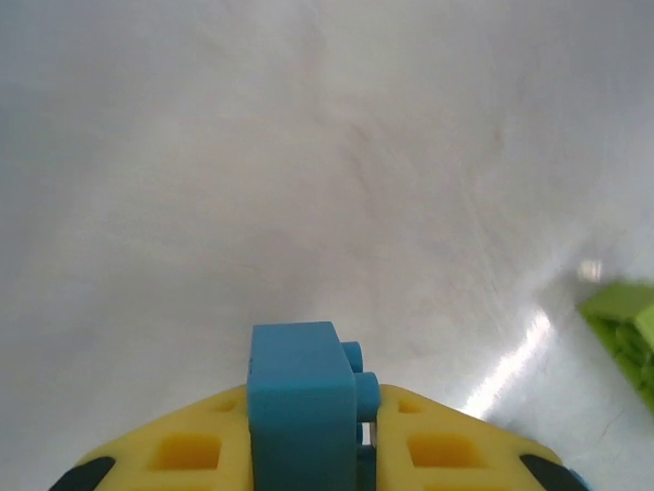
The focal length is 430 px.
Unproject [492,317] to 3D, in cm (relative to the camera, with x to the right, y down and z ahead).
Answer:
(6.4, 2.8, 16.7)

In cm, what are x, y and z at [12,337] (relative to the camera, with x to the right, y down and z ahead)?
(-12.5, 3.7, 16.4)

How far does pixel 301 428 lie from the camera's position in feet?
0.24

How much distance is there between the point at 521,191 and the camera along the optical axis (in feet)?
0.56

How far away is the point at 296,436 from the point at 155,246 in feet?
0.38

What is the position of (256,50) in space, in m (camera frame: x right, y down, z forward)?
(-0.028, -0.077, 0.169)

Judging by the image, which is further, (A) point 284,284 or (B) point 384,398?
(A) point 284,284

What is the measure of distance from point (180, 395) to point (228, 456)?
0.11 m

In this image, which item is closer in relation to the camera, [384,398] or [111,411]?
[384,398]

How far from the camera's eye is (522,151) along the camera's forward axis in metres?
0.17

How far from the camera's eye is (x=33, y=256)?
0.17 meters

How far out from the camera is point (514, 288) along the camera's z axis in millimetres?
168

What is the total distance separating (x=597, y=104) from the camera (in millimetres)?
171

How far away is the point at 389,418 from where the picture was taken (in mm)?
74

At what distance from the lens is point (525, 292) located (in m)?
0.17

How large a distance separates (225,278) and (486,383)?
108 millimetres

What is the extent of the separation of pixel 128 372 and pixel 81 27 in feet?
0.46

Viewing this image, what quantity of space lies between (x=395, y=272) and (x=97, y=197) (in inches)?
4.76

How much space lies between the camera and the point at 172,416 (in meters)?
0.07

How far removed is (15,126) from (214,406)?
15.8 cm
